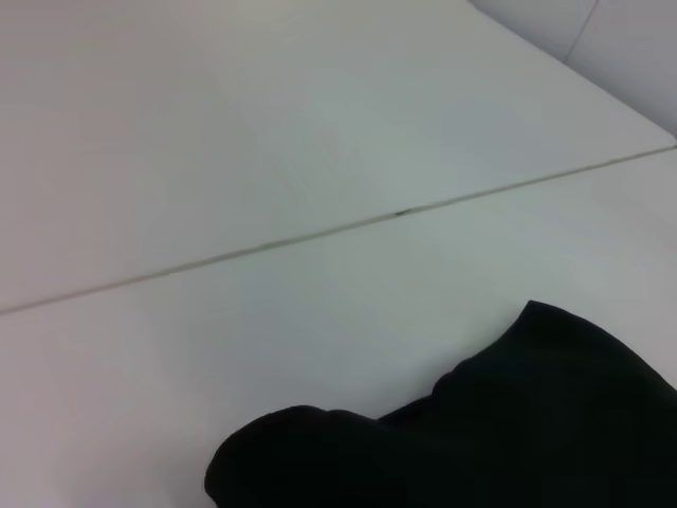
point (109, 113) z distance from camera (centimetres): 41
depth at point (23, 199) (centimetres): 33
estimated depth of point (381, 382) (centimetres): 31
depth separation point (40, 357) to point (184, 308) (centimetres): 4
